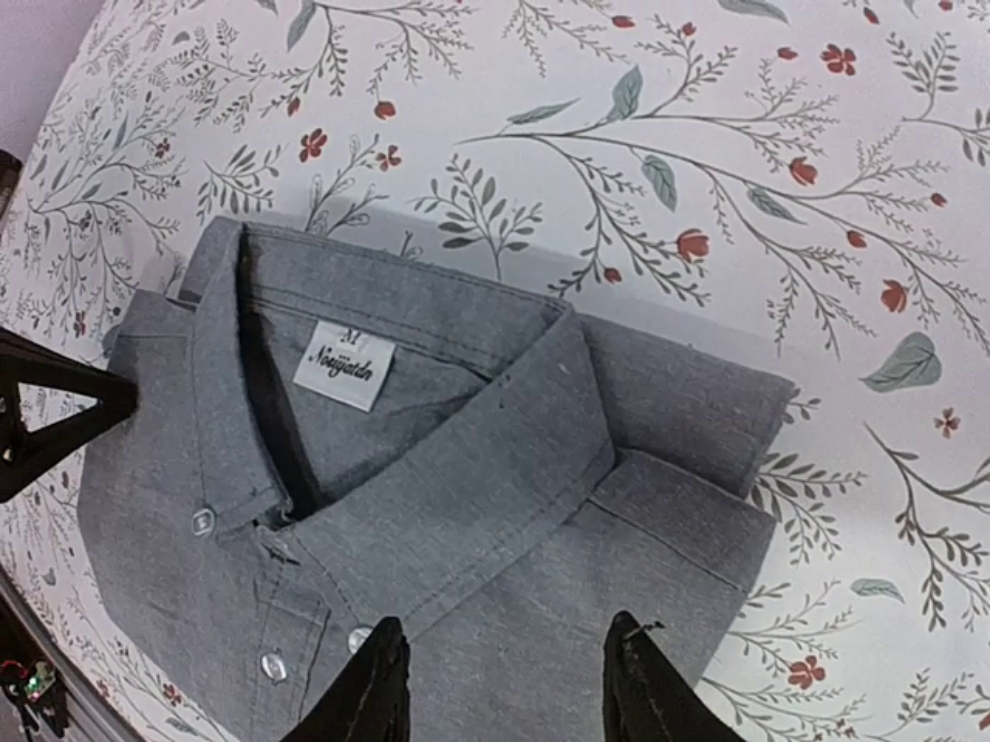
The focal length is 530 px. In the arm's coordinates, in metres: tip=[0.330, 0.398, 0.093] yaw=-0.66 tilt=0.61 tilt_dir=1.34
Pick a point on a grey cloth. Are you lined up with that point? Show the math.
Grey cloth: at (545, 475)
Spot straight below the gripper: (558, 565)
Error right in the picture: about -0.003 m
Error up in the picture: about 0.028 m
Picture right, in the arm's axes = (cos(yaw), sin(yaw)) = (cos(-0.66), sin(-0.66)) = (0.790, -0.613)
Picture up, in the arm's axes = (-sin(yaw), cos(yaw)) = (0.613, 0.790)
Move = error right * picture right + error up * picture up = -0.003 * (0.790, -0.613) + 0.028 * (0.613, 0.790) = (0.015, 0.024) m
Goal = tip + move = (0.330, 0.398) + (0.015, 0.024) = (0.345, 0.422) m
Distance to move = sqrt(0.015^2 + 0.024^2) = 0.028 m
Lined up (within 0.02 m)? 0.028 >= 0.02, so no
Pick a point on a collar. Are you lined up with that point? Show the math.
Collar: at (497, 478)
Spot straight below the gripper: (558, 565)
Error right in the picture: about -0.015 m
Error up in the picture: about 0.028 m
Picture right, in the arm's axes = (cos(yaw), sin(yaw)) = (cos(-0.66), sin(-0.66)) = (0.790, -0.613)
Picture up, in the arm's axes = (-sin(yaw), cos(yaw)) = (0.613, 0.790)
Move = error right * picture right + error up * picture up = -0.015 * (0.790, -0.613) + 0.028 * (0.613, 0.790) = (0.005, 0.031) m
Goal = tip + move = (0.330, 0.398) + (0.005, 0.031) = (0.335, 0.429) m
Distance to move = sqrt(0.005^2 + 0.031^2) = 0.031 m
Lined up (within 0.02 m)? 0.031 >= 0.02, so no
